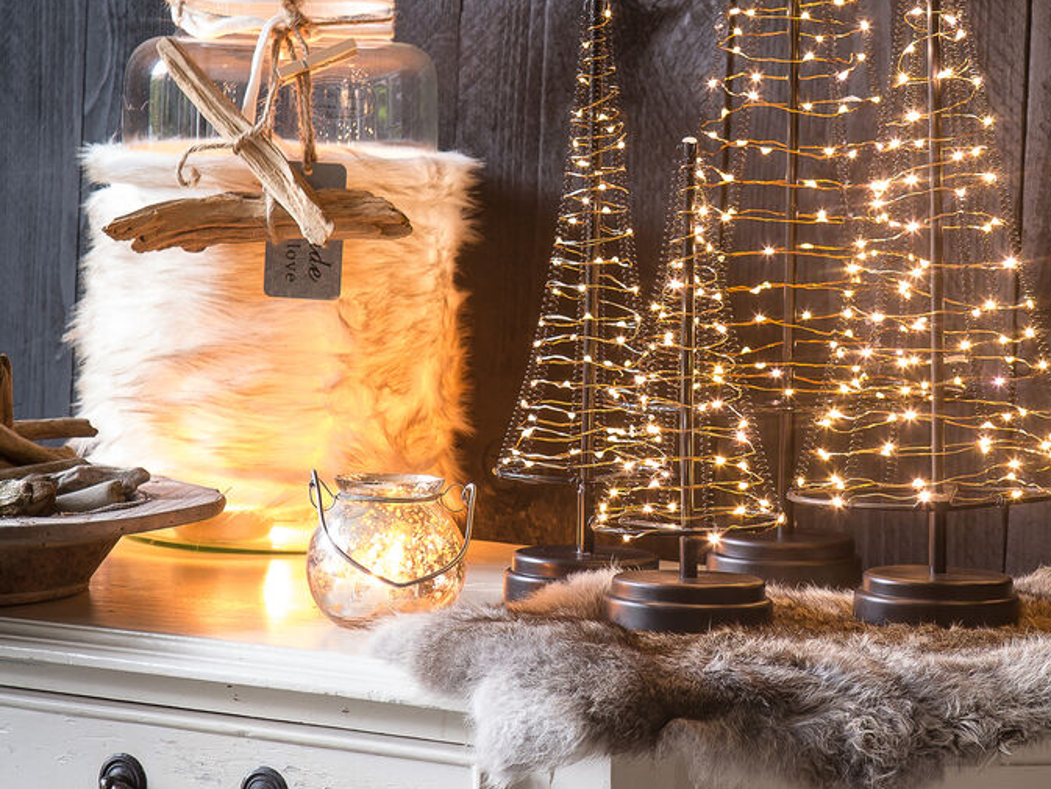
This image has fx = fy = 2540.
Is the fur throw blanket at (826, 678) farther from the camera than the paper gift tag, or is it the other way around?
paper gift tag
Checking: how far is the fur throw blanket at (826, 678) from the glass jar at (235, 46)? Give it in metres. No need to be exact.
0.6
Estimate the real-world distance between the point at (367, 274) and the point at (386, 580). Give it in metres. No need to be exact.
0.2
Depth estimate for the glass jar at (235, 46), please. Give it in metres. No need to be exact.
1.6
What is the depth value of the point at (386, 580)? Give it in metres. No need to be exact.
1.4
